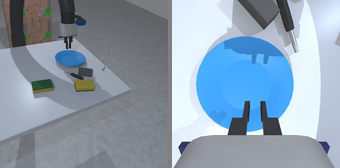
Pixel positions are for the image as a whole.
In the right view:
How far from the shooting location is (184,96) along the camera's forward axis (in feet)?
0.734

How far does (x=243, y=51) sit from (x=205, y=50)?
71mm

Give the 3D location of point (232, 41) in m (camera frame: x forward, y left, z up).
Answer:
(0.199, 0.041, 0.073)

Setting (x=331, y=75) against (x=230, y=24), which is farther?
(x=331, y=75)

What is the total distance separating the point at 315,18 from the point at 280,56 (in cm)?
11.1

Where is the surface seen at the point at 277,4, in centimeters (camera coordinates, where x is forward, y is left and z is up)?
(21.7, -4.0, 15.0)

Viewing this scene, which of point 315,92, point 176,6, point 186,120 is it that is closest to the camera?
point 176,6

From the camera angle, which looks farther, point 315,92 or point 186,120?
point 315,92

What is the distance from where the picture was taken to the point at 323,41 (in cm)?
23.6

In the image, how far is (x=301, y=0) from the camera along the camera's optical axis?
22.0cm

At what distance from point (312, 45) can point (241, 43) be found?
14.6 cm

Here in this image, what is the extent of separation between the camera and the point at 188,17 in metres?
0.204

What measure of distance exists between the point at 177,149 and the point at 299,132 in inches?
10.42

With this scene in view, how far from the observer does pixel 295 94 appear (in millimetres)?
247

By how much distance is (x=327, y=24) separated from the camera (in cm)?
23.2

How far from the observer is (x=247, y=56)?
21.8 cm

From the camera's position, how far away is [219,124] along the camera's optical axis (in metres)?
0.218

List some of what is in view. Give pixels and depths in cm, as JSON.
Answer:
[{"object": "plate", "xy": [244, 81], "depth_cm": 22.7}, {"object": "screwdriver", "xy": [288, 21], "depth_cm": 20.6}, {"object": "block", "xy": [261, 10], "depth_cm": 18.2}]
